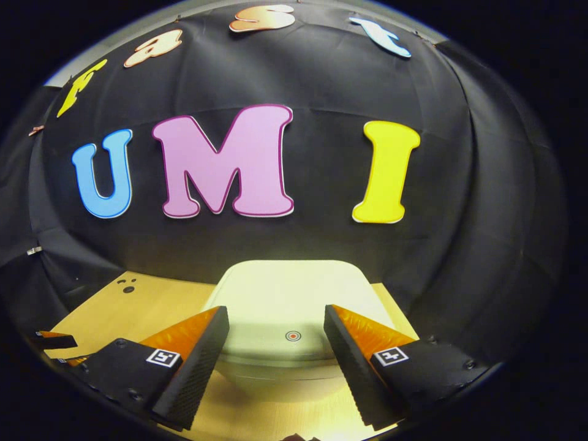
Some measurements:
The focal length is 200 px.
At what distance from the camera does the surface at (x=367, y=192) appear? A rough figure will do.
45 centimetres
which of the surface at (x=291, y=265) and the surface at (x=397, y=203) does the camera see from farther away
the surface at (x=397, y=203)
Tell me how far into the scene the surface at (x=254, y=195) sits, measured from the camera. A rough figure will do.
44 centimetres
